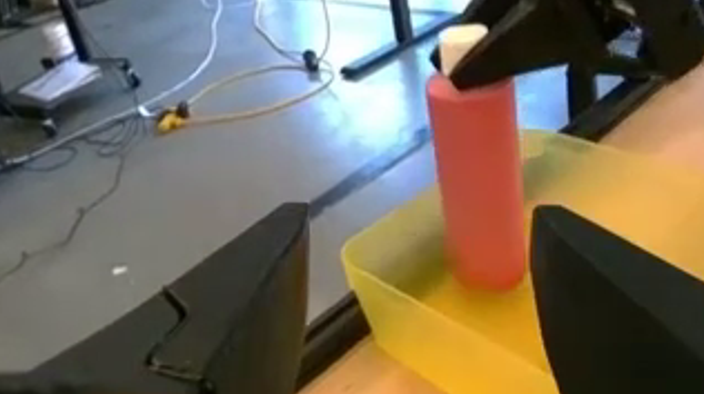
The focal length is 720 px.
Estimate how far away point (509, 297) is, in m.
0.451
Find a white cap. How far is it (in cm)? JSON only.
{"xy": [462, 36], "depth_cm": 39.7}
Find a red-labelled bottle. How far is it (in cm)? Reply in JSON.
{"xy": [471, 114], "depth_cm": 38.8}
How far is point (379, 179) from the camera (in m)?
2.275
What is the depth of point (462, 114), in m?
0.388
